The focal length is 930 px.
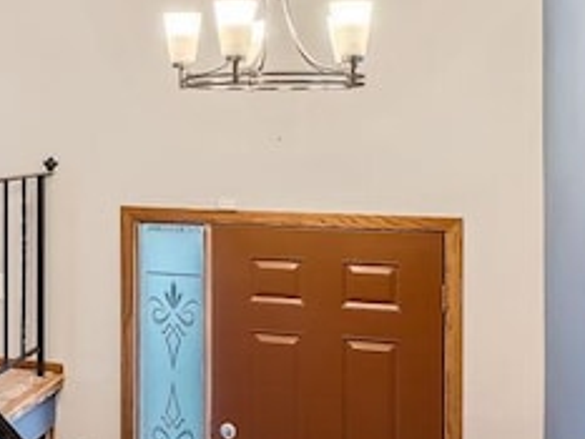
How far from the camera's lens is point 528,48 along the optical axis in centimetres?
381

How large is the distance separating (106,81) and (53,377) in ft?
4.45

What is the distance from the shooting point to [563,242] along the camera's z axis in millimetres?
3382

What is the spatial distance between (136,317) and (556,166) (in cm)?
184

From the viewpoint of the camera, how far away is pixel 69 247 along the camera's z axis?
4.16 meters

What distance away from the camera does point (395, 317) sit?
3956 mm

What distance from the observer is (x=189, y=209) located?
4039 mm

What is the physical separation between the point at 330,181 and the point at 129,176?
2.89ft

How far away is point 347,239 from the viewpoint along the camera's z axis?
397 cm

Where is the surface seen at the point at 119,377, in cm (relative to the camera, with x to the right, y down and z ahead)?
(-78, 71, 415)

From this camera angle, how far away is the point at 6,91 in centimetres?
417

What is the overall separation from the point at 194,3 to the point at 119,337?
1.51m

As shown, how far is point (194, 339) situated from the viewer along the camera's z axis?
13.6 ft

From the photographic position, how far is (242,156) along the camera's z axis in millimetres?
4004

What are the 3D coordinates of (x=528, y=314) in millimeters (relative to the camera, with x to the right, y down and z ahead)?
(902, 372, 3869)

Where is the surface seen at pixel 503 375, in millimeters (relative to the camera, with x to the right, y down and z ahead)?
(812, 615, 3894)

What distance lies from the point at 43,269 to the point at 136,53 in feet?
3.51

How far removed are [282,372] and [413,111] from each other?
4.00ft
